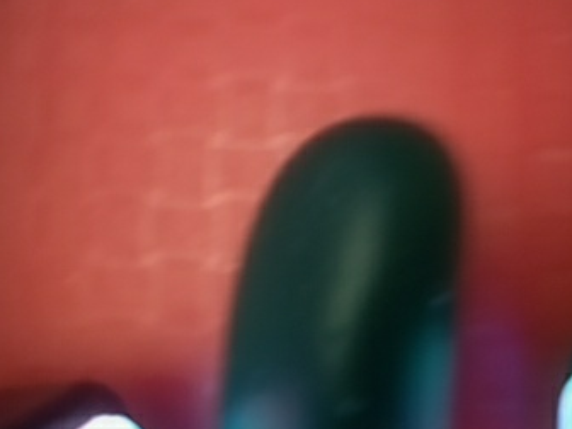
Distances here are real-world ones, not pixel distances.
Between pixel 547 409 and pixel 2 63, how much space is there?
0.093 metres

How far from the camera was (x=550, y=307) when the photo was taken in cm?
7.4

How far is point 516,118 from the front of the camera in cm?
7.6

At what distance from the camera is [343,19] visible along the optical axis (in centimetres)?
7.9

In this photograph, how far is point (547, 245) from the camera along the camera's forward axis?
0.245 feet

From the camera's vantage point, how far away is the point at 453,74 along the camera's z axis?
0.254 feet

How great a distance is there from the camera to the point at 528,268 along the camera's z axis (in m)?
0.075

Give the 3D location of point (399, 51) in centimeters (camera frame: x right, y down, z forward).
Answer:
(1.6, -2.3, 7.8)

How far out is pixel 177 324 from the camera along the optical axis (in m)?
0.081

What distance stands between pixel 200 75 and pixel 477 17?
4.0 centimetres

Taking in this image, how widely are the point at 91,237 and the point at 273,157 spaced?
0.028m

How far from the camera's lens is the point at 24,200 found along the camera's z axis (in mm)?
85

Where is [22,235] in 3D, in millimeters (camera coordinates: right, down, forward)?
(-38, 3, 85)

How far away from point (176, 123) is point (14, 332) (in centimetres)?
3.8

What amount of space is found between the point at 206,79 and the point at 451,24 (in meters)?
0.036

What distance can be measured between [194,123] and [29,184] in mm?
26

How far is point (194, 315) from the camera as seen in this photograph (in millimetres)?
81

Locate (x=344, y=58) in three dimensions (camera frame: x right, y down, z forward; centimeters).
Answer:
(0.8, -2.2, 7.9)
